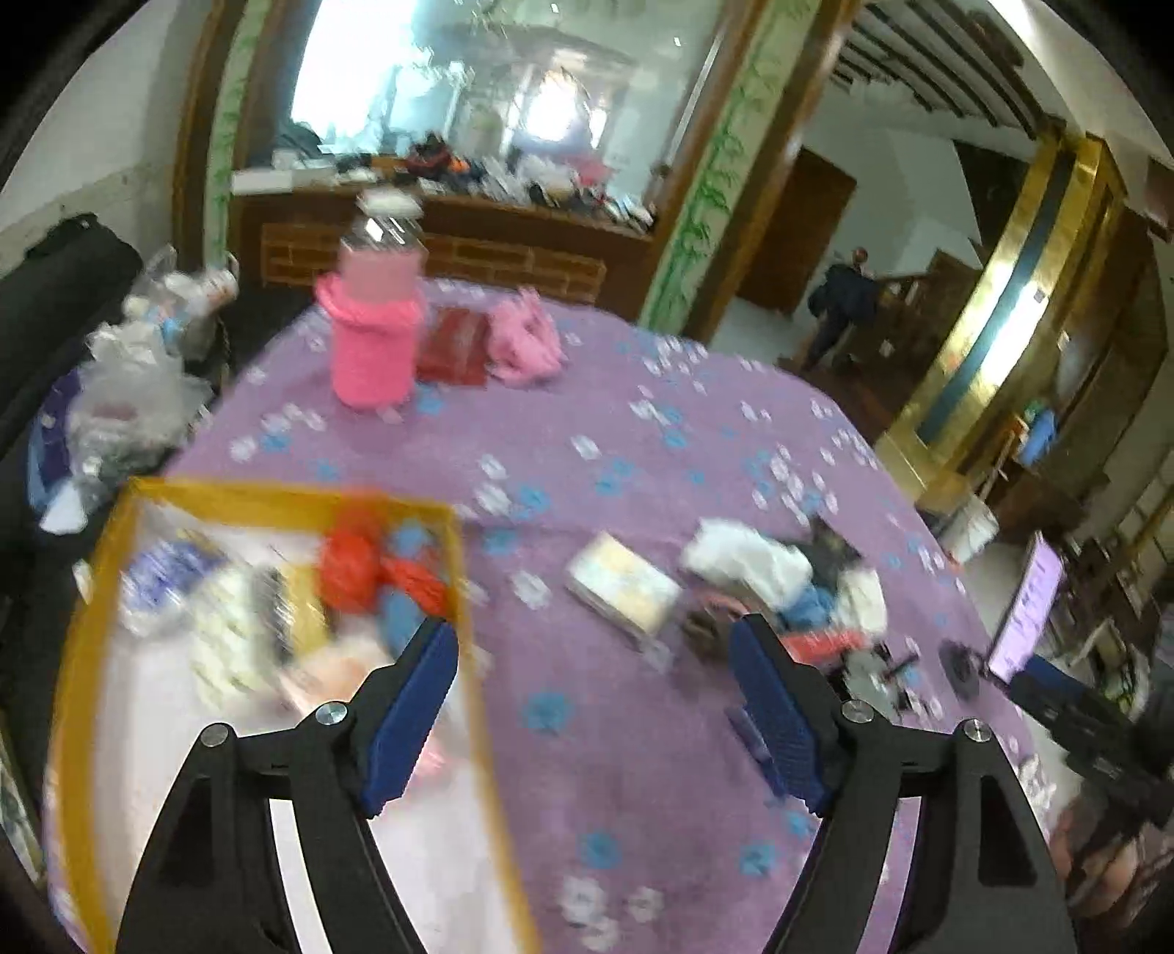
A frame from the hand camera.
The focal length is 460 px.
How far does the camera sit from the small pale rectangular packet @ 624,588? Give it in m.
0.293 meters

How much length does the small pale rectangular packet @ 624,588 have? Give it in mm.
74 millimeters

